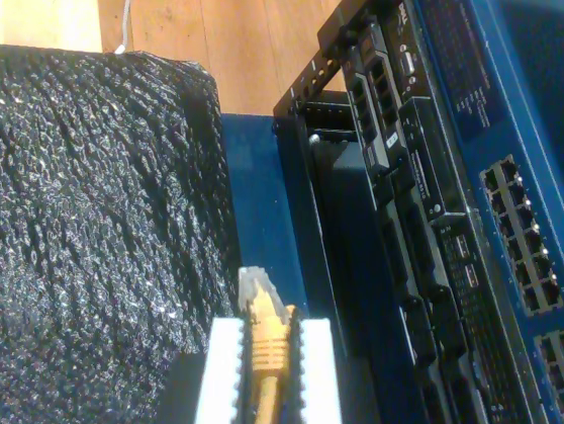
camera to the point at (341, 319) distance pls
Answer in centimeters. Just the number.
53.0
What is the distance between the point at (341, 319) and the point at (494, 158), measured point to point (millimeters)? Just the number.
219
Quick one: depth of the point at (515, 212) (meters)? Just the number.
0.351
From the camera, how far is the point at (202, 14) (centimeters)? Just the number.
172.7
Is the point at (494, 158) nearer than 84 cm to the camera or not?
yep
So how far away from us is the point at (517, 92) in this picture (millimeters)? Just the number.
364
